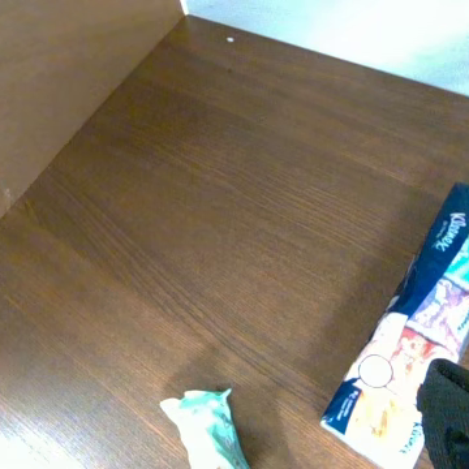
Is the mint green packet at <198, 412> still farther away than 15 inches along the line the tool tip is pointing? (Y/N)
N.
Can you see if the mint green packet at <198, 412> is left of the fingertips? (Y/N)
Y.
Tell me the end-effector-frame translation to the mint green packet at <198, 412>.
Left by 0.6 inches; down by 9.3 inches; forward by 7.8 inches.
